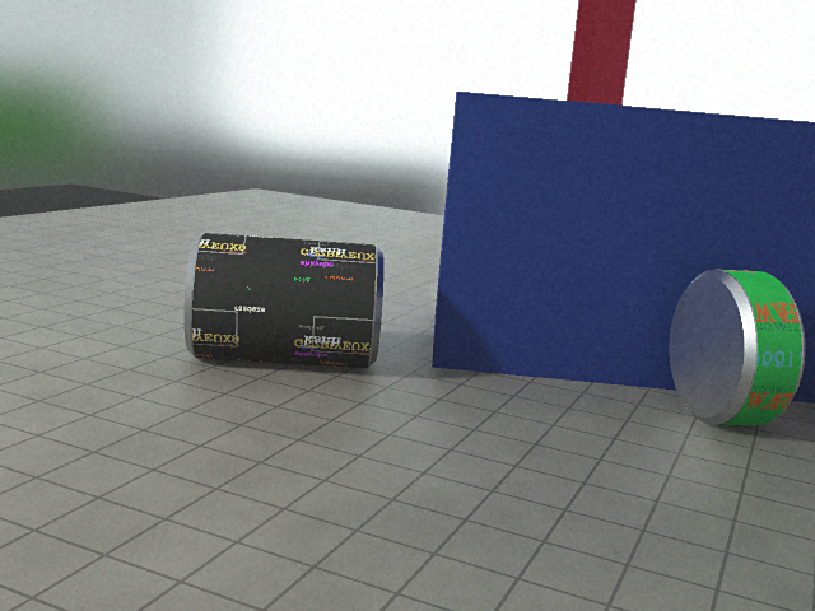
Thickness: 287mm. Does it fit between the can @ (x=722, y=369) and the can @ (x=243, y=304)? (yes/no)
no
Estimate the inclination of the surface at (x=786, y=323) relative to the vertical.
33°
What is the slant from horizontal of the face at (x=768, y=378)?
85°
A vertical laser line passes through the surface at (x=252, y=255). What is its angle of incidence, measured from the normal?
34°
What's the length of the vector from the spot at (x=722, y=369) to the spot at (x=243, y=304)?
260mm
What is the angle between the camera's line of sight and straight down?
77°
